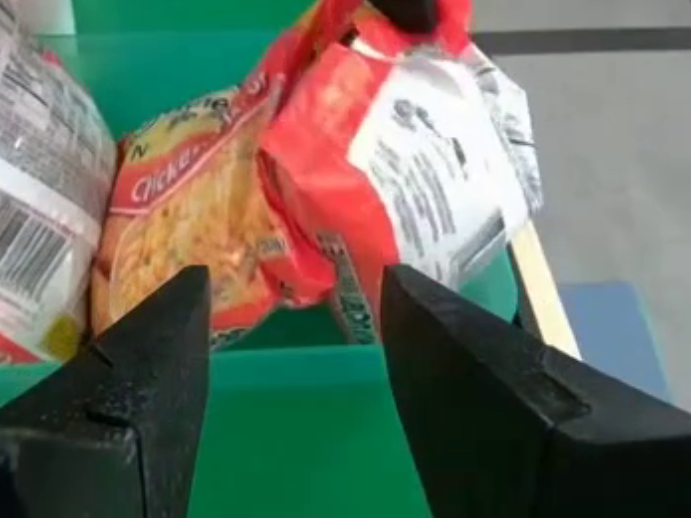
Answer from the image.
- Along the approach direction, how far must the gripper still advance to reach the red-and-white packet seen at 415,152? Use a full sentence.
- The approach depth from the fingertips to the red-and-white packet seen at 415,152 is about 4.7cm.
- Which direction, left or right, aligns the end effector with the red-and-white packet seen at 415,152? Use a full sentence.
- The side of the gripper that the red-and-white packet seen at 415,152 is on is the right.
